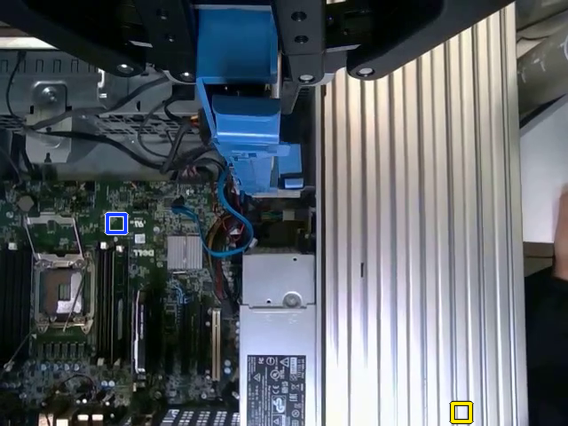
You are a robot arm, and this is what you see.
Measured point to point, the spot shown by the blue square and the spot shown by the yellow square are 20.2 inches apart.
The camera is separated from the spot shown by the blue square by 17.7 inches.
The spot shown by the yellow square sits 18.0 inches from the camera.
